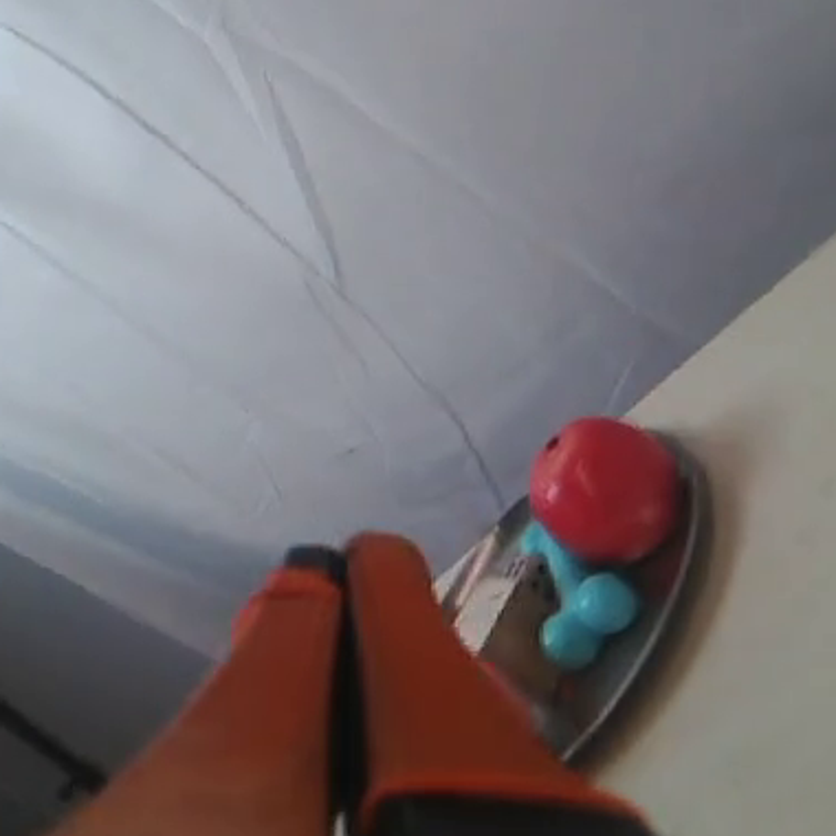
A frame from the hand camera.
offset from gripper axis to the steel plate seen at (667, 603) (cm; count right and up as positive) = [16, -23]
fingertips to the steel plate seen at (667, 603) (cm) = 44
